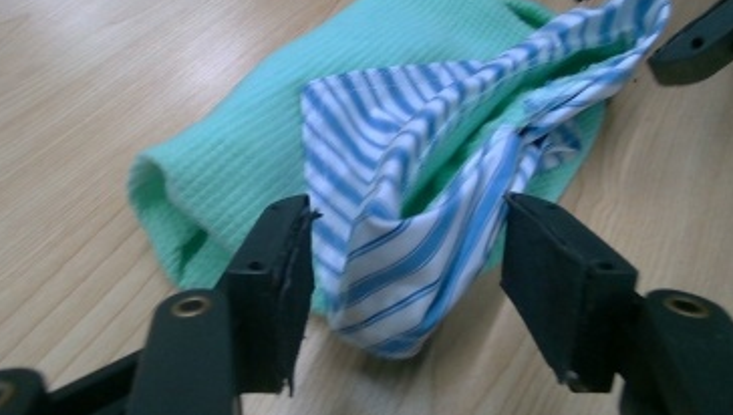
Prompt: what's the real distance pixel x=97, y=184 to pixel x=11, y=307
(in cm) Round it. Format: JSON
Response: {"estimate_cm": 5}

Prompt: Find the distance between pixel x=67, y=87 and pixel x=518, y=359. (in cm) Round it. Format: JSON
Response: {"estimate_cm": 22}

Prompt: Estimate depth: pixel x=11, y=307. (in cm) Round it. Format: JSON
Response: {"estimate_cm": 14}

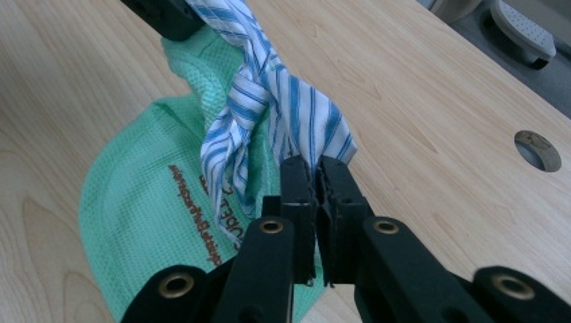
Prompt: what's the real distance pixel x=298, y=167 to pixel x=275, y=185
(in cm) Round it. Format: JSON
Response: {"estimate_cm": 2}

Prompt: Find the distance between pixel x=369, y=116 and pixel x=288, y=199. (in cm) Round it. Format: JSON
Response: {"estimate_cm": 22}

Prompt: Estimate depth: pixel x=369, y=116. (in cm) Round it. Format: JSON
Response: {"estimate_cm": 27}

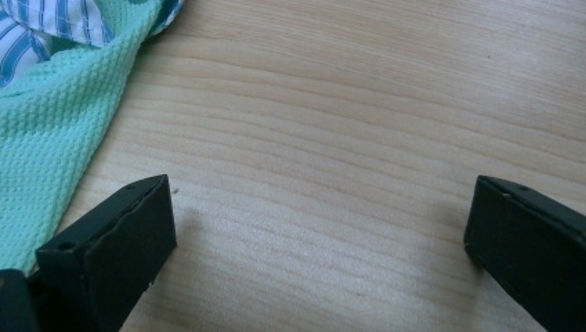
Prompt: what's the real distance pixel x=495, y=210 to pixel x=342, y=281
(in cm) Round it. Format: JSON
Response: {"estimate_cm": 4}

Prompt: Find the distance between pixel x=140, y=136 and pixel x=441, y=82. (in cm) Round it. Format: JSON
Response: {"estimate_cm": 12}

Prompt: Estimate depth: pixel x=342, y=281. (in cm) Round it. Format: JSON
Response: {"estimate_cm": 9}

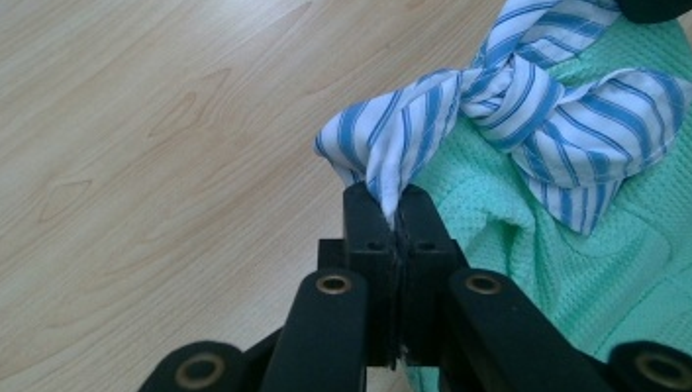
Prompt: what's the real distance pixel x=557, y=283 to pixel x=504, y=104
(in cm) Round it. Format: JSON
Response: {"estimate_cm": 8}

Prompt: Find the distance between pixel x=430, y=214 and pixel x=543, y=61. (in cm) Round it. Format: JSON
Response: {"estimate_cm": 6}

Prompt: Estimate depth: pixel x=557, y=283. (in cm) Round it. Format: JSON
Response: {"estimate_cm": 15}

